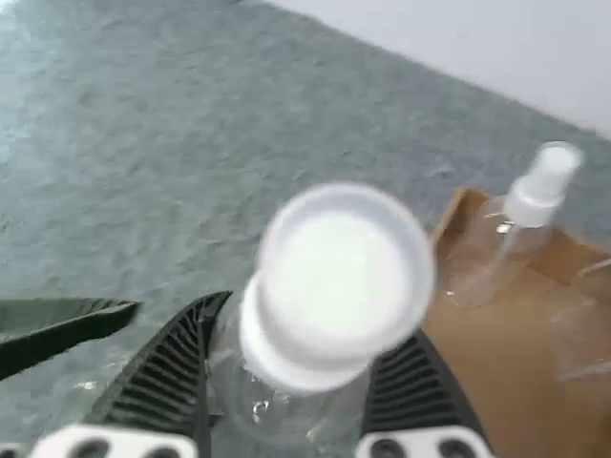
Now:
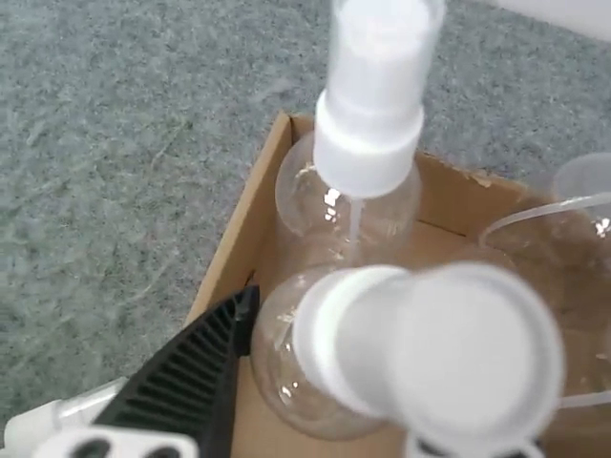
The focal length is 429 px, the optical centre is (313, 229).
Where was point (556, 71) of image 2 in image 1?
out of view
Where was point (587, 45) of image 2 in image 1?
out of view
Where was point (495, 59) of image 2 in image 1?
[599, 172]
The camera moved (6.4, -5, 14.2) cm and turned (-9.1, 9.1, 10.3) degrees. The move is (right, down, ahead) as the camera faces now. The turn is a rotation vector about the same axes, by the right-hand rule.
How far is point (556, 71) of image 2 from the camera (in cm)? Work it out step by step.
Match in image 1: out of view, so can't triangulate
Depth ≈ 29.2 cm
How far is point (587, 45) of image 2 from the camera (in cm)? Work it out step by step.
Match in image 1: out of view, so can't triangulate
Depth ≈ 29.3 cm
